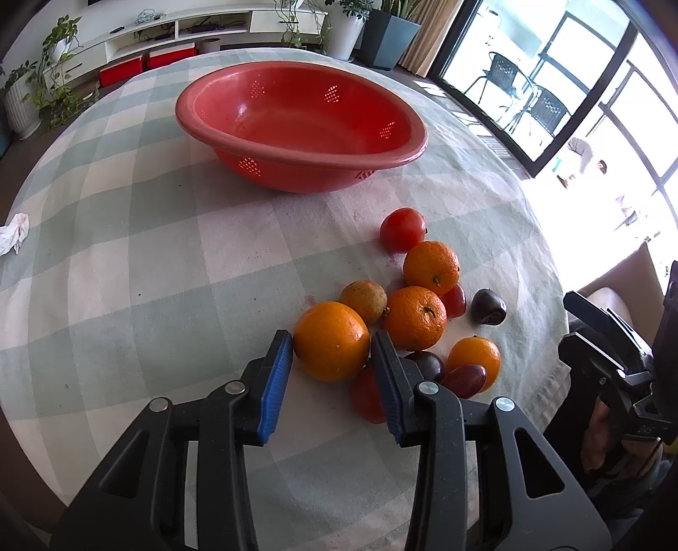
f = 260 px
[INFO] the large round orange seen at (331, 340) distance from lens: 0.110m
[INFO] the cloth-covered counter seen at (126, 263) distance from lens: 0.131m
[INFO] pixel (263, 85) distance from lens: 0.208m
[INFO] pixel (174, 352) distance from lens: 0.119m
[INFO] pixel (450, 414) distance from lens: 0.062m
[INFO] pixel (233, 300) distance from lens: 0.143m
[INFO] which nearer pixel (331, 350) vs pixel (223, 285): pixel (331, 350)
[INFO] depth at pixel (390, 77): 1.633m
